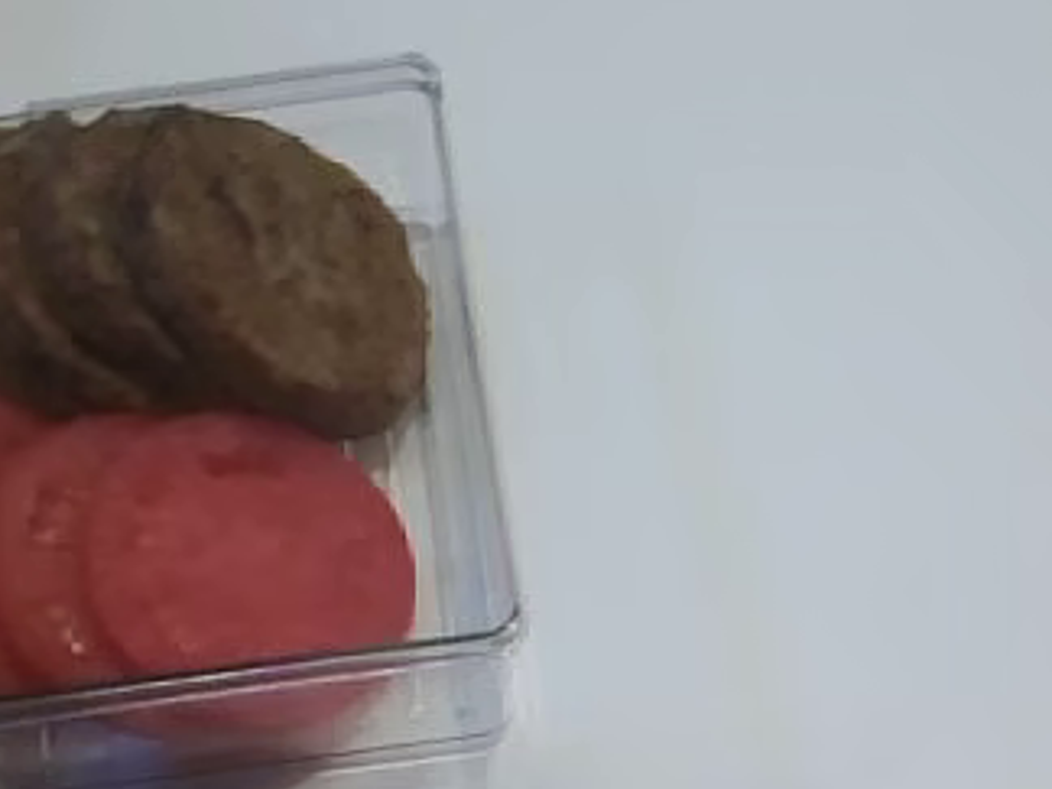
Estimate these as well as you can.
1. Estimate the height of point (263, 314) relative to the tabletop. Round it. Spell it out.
two inches
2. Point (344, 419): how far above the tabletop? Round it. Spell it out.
one inch
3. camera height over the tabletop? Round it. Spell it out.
thirteen inches
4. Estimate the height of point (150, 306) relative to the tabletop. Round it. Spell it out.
two inches
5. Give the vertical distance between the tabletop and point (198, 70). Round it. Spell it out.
zero inches
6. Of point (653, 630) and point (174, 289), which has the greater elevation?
point (174, 289)
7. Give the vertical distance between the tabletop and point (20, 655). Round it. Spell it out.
two inches
